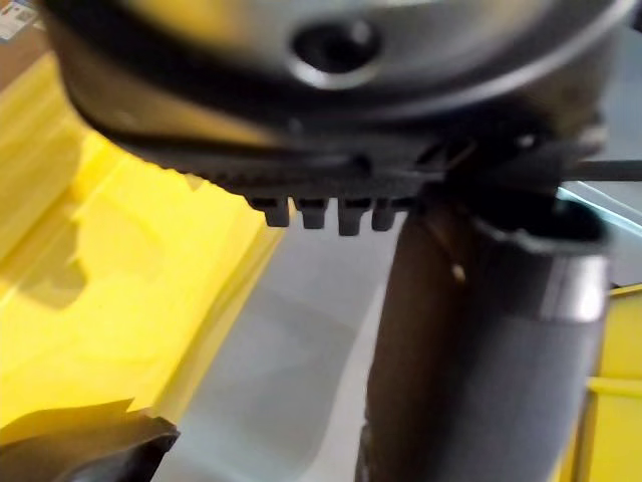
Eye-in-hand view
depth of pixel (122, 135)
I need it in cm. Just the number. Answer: 5.1
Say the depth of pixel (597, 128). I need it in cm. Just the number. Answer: 5.0
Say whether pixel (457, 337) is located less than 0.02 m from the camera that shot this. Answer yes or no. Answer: no
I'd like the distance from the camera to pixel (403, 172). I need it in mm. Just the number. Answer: 59
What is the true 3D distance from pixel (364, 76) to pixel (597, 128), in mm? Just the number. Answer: 40
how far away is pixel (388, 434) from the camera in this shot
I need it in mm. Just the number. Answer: 71
